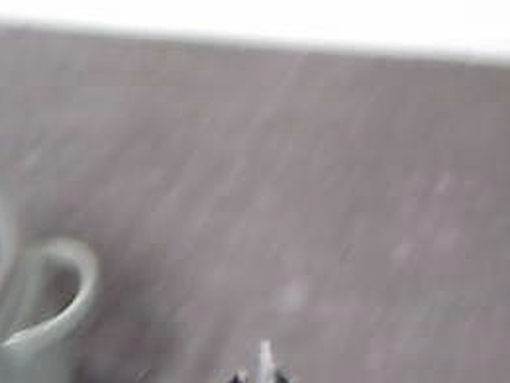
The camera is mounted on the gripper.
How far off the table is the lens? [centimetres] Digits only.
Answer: 42
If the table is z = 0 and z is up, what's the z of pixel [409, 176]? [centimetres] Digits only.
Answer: 0
